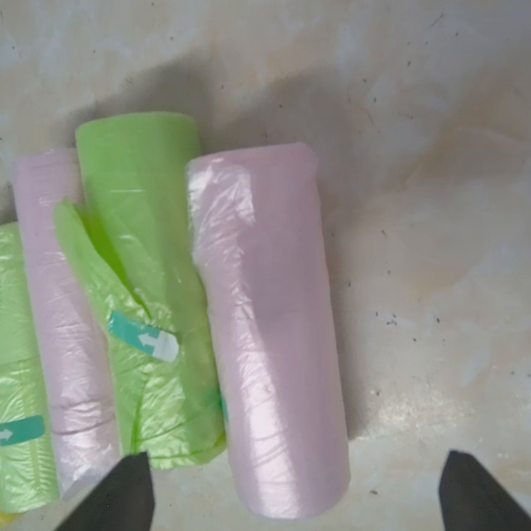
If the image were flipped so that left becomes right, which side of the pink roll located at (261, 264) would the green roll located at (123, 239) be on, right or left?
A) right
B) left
A
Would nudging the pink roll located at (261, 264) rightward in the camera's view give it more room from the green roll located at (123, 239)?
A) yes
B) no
A
